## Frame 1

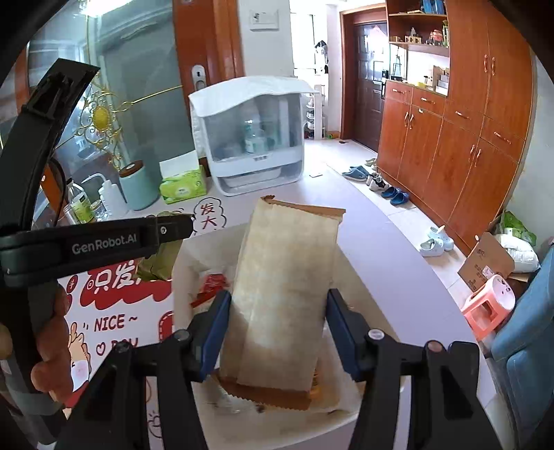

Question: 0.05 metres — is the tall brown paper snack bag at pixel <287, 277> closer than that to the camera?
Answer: No.

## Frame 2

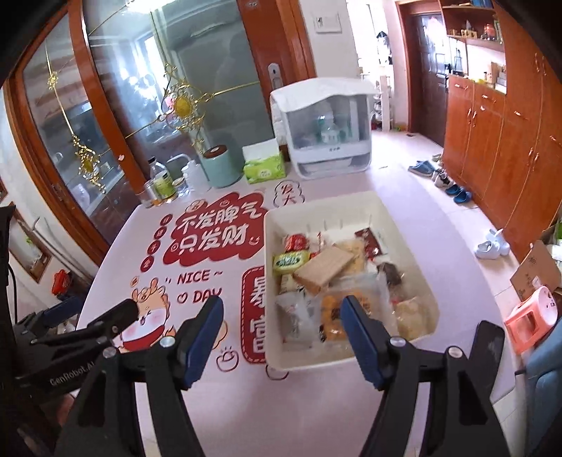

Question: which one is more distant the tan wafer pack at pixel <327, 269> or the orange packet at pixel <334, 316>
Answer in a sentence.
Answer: The tan wafer pack is farther.

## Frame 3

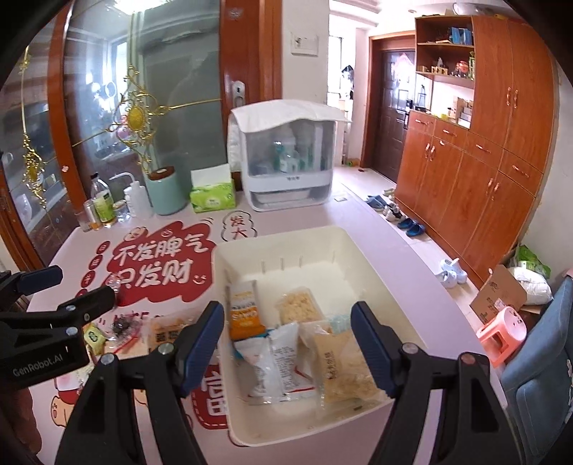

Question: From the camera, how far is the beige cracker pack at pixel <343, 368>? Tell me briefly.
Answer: 0.243 metres or so.

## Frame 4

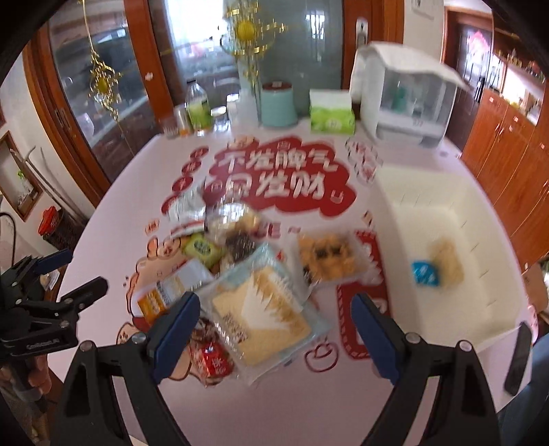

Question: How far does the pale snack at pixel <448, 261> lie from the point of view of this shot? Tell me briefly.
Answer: Depth: 0.246 metres.

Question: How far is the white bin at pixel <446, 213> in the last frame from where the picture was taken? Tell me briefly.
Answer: Roughly 0.340 metres.

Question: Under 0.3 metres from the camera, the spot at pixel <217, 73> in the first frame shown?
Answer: No.

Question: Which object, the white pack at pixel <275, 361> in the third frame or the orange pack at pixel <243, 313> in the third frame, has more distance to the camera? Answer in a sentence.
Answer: The orange pack is further away.

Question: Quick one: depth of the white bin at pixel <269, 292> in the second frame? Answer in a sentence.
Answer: Its depth is about 0.325 metres.

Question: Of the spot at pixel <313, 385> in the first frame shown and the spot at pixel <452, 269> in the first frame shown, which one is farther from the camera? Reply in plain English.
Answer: The spot at pixel <452, 269> in the first frame shown, by depth.

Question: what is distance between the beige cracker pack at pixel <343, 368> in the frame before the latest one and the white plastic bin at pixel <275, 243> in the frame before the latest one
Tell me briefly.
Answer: Roughly 0.239 metres in a straight line.

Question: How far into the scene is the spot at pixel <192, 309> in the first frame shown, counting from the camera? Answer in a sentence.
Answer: Its depth is about 0.283 metres.

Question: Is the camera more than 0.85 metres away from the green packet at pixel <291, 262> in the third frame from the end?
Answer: No.

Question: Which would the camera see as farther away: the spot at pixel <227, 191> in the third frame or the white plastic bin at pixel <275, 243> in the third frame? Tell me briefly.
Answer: Probably the spot at pixel <227, 191> in the third frame.

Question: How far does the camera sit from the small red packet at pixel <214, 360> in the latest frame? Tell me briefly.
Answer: 0.209 metres, roughly.

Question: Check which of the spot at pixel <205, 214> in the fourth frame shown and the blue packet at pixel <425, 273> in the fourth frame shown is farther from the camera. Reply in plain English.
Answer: The spot at pixel <205, 214> in the fourth frame shown, I'd say.

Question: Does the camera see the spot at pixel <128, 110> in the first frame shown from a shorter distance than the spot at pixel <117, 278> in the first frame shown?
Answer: No.

